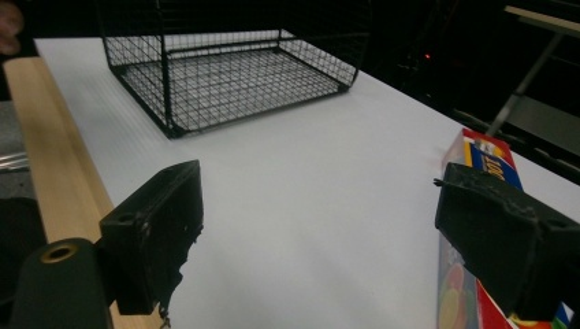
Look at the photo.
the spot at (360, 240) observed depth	27 cm.
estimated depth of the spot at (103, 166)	28 cm.
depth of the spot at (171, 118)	31 cm.
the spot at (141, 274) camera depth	6 cm.
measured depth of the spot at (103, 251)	6 cm.
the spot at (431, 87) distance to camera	208 cm.
